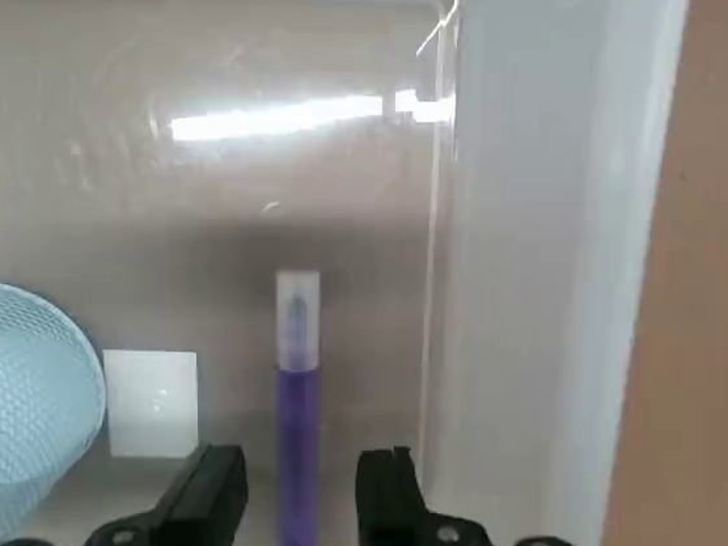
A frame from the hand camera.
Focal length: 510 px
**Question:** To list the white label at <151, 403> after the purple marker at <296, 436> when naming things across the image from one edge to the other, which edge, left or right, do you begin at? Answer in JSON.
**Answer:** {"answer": "right"}

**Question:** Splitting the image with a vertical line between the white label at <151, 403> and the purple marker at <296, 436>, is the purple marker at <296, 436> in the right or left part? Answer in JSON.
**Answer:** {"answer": "right"}

